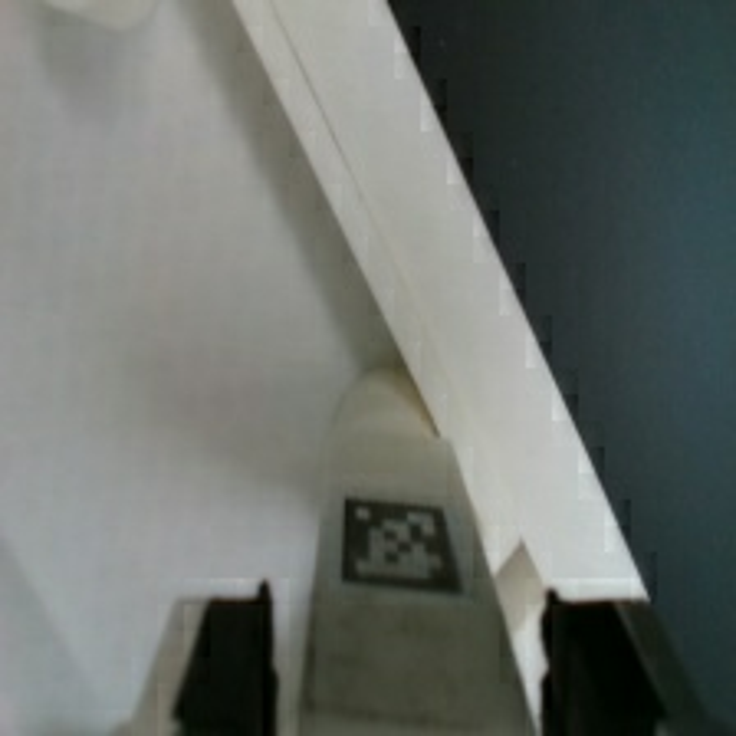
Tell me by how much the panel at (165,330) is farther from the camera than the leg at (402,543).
6.7 centimetres
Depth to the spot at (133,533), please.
16.0 centimetres
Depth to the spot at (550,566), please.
13.4 centimetres
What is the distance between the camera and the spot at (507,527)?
13.2 centimetres
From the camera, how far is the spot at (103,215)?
14.8 centimetres
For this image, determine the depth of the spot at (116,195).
14.7 centimetres
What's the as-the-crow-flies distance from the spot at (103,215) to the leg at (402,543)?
11.1 centimetres
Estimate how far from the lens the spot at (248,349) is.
15.2 centimetres
